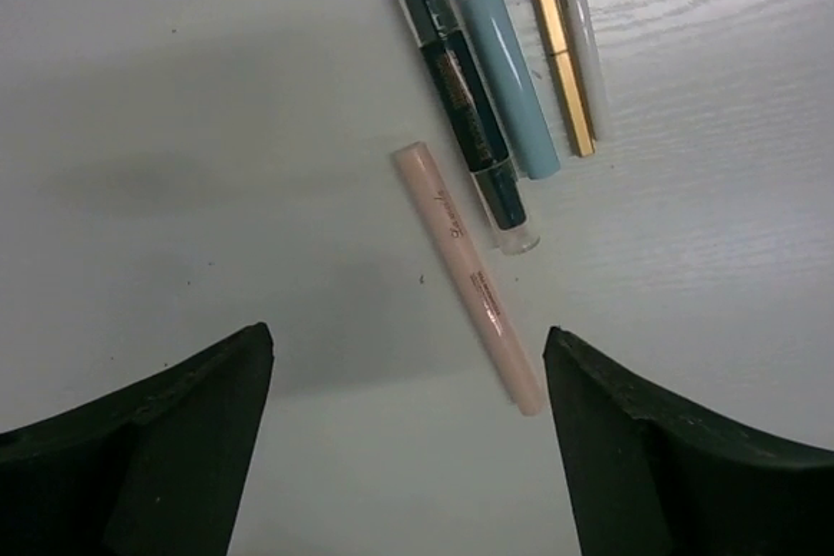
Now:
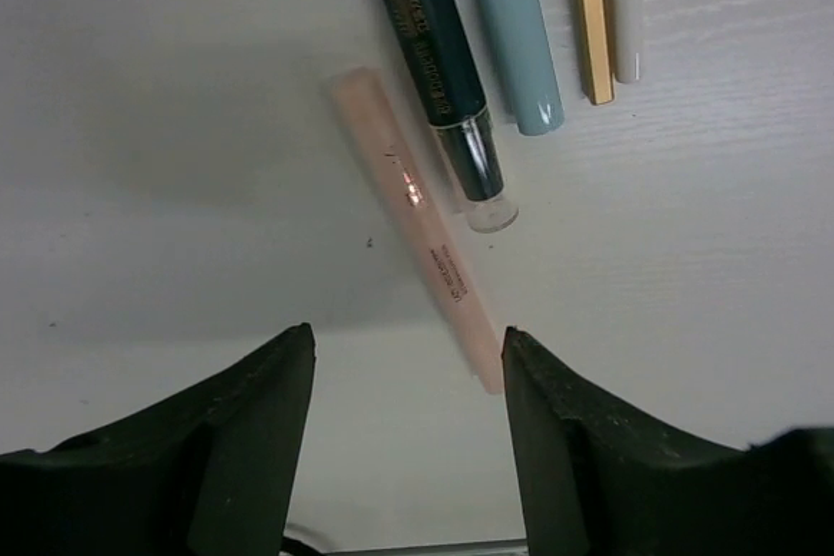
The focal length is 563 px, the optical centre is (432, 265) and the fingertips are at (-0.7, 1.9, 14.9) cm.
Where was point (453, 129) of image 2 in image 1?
[488, 172]
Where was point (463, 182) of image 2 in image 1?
[495, 214]
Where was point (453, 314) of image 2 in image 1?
[490, 337]
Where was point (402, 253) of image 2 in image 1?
[446, 285]
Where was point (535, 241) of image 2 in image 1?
[553, 268]
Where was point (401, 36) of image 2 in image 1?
[452, 111]
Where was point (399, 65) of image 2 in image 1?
[447, 134]
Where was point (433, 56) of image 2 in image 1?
[476, 119]
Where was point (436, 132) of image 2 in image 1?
[475, 177]
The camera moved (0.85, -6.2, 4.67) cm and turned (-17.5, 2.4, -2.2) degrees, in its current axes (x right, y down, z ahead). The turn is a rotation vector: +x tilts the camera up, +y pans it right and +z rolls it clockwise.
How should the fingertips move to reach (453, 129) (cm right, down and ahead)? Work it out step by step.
Match in image 1: (488, 172)
Lens distortion: small
Without the rotation = (488, 172) rotated by (17.5, -2.4, 2.2) degrees = (476, -18)
Disparity in y = -18 − 129 = -147 px
Pixels from centre = -18 − 265 = -283 px
Depth = (focal length × move down − pixels from centre × move ahead) / disparity = (563 × (-6.2) − (-283) × 4.67) / (-147) = (-3490.6 − (-1321.61)) / (-147) = -2168.99 / (-147) = 14.8 cm
Right of the camera = (x − centre x) × depth / focal length = (453 − 432) × 14.8 / 563 = 0.6 cm
Down from the camera = (y − centre y) × depth / focal length = (129 − 265) × 14.8 / 563 = -3.6 cm
From the fingertips = (right, down, depth) − fingertips = (0.6, -3.6, 14.8) − (-0.7, 1.9, 14.9) = (1.3, -5.5, -0.1) cm
Would the fingertips close on that exact spot? no
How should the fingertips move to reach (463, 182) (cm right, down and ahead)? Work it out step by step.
Match in image 1: (495, 214)
Lens distortion: small
Without the rotation = (495, 214) rotated by (17.5, -2.4, 2.2) degrees = (481, 33)
Disparity in y = 33 − 182 = -149 px
Pixels from centre = 33 − 265 = -232 px
Depth = (focal length × move down − pixels from centre × move ahead) / disparity = (563 × (-6.2) − (-232) × 4.67) / (-149) = (-3490.6 − (-1083.44)) / (-149) = -2407.16 / (-149) = 16.2 cm
Right of the camera = (x − centre x) × depth / focal length = (463 − 432) × 16.2 / 563 = 0.9 cm
Down from the camera = (y − centre y) × depth / focal length = (182 − 265) × 16.2 / 563 = -2.4 cm
From the fingertips = (right, down, depth) − fingertips = (0.9, -2.4, 16.2) − (-0.7, 1.9, 14.9) = (1.6, -4.3, 1.3) cm
Would the fingertips close on that exact spot? no
